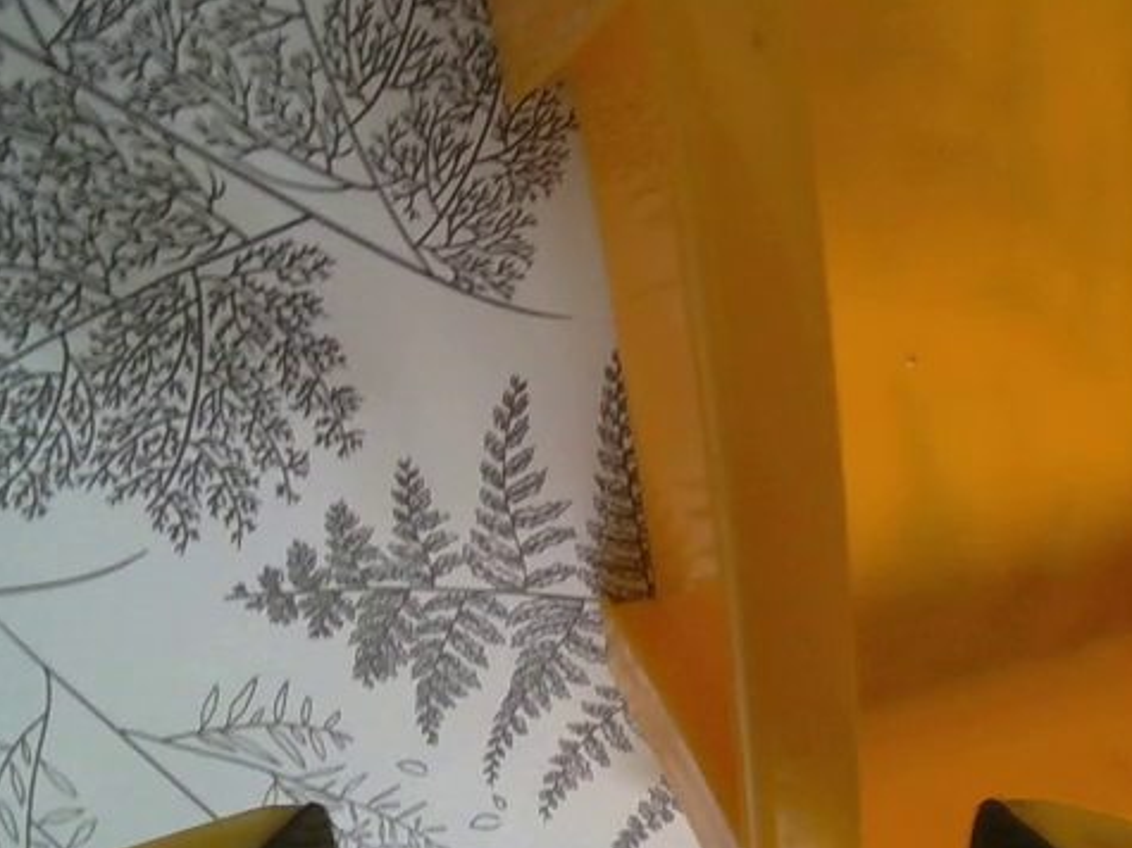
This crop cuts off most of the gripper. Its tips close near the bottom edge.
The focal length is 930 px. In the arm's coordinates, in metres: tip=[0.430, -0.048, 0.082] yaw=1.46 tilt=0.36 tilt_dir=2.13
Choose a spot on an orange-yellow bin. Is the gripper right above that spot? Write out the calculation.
Orange-yellow bin: pixel (997, 229)
Spot straight below the gripper: (538, 629)
Error right in the picture ≈ 0.080 m
Error up in the picture ≈ 0.064 m
Picture right, in the arm's axes = (cos(yaw), sin(yaw)) = (cos(1.46), sin(1.46)) = (0.111, 0.994)
Picture up, in the arm's axes = (-sin(yaw), cos(yaw)) = (-0.994, 0.111)
Move = error right · picture right + error up · picture up = 0.080 · (0.111, 0.994) + 0.064 · (-0.994, 0.111) = (-0.055, 0.087) m
Goal = tip + move = (0.430, -0.048) + (-0.055, 0.087) = (0.375, 0.039) m
Length of the move = √((-0.055)² + 0.087²) = 0.103 m
Lined up (within 0.02 m)? 0.103 ≥ 0.02, so no
